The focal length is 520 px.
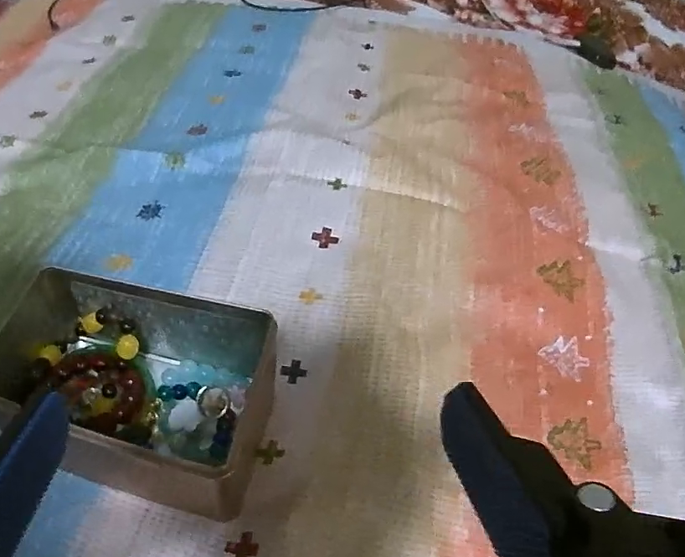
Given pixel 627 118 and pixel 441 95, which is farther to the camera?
pixel 627 118

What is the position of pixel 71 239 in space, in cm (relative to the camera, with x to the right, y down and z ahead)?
(-20.5, -2.9, 35.3)

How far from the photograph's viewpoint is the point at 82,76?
511 millimetres

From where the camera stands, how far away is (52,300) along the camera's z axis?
267mm

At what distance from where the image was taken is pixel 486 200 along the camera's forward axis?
1.399 feet

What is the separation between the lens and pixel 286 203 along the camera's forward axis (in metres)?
0.400

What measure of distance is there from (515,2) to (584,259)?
22.44 inches

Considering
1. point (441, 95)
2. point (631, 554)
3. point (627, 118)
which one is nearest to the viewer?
point (631, 554)

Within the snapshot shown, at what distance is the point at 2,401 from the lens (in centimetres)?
19.8

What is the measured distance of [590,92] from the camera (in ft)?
1.990

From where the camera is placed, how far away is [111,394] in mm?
273

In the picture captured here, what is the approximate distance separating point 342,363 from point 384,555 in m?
0.121

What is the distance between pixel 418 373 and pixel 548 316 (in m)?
0.116

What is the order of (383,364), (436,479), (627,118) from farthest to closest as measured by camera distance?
(627,118), (383,364), (436,479)

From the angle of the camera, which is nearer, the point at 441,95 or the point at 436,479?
the point at 436,479

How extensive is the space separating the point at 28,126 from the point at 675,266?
65.0cm

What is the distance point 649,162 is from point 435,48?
308 millimetres

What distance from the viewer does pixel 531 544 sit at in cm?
7.5

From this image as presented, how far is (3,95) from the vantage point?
1.563 ft

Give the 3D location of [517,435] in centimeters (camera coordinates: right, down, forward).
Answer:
(10.9, 9.5, 29.4)

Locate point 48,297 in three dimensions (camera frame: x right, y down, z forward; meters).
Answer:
(-0.169, 0.012, 0.264)

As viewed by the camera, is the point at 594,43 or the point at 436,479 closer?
the point at 436,479

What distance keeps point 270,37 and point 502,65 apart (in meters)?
0.304
